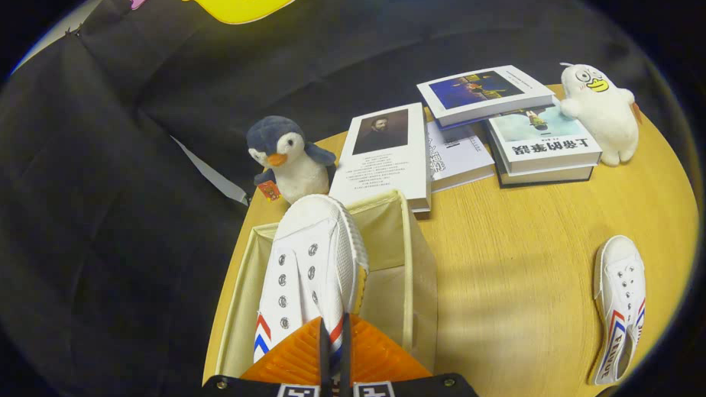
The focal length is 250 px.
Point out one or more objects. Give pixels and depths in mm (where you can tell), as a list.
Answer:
- wooden table (510, 264): 274 mm
- open cream fabric storage box (408, 272)
- white canvas shoe (306, 272): 148 mm
- penguin plush (288, 157): 421 mm
- white duck plush (602, 111)

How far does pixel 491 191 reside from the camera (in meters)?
0.36

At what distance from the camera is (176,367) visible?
1.688ft

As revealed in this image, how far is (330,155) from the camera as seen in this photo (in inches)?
17.98

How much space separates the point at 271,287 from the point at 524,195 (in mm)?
370

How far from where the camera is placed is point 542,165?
280 mm

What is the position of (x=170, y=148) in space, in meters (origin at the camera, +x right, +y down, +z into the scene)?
(-0.688, -0.241, 0.761)

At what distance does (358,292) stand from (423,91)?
47.2 cm

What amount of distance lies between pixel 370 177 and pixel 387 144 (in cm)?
9.0

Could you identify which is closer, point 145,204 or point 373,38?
point 373,38

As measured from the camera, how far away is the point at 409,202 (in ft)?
1.14

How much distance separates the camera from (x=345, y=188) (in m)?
0.42

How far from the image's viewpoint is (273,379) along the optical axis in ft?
0.22

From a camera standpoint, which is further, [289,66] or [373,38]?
[289,66]

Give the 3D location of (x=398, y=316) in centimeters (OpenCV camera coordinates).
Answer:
(6.4, 17.9, 29.7)

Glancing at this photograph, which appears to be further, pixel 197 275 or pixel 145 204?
pixel 197 275

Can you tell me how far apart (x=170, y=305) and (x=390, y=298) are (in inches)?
31.39

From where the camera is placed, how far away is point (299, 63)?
1.900 ft
